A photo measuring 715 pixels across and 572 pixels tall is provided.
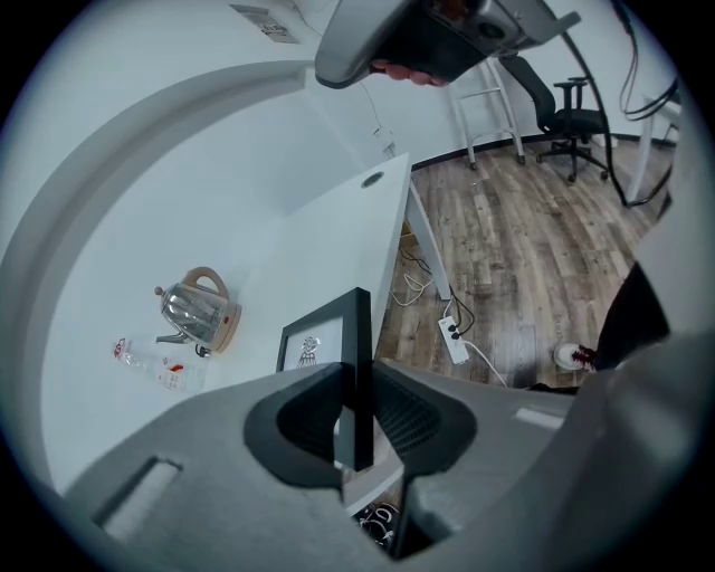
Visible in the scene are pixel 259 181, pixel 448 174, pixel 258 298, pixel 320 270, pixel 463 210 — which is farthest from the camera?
pixel 448 174

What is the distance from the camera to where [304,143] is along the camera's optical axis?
0.798 meters

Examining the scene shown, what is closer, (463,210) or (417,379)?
(417,379)

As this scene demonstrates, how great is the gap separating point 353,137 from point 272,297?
153.9cm

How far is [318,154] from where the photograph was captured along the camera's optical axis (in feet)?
2.916

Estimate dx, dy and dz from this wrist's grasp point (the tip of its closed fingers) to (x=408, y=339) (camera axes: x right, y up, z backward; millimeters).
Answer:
(260, -248, -764)

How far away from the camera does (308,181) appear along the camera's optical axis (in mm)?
829

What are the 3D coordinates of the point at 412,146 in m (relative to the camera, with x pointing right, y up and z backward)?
(0.625, 1.599, -1.597)

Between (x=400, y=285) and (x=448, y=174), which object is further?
(x=448, y=174)

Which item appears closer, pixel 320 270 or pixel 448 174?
pixel 320 270

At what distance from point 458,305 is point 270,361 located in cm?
88.9

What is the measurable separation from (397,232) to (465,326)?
0.751 m

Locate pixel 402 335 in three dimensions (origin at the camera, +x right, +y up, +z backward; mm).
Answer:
(244, -291, -904)

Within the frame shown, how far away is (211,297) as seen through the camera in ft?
1.205

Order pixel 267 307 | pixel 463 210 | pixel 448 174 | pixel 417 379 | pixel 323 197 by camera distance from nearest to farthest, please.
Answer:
pixel 417 379 → pixel 267 307 → pixel 323 197 → pixel 463 210 → pixel 448 174

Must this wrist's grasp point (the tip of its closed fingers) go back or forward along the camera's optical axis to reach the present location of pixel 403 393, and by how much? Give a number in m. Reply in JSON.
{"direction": "back", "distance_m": 0.038}

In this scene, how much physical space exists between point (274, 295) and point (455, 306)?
0.856 metres

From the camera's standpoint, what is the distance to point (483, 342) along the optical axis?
2.163ft

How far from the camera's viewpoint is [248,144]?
54.3cm

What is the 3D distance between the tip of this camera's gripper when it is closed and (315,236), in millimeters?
331

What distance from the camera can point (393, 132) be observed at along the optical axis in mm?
1483

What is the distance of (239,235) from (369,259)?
1.931ft

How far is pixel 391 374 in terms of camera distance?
0.285 feet

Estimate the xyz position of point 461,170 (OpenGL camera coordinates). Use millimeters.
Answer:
(1080, 1196, -1413)

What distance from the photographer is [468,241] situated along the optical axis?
3.238 feet

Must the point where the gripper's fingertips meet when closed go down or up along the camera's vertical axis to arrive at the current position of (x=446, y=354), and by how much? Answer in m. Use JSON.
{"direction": "down", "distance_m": 0.289}

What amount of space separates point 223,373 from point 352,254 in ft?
1.340
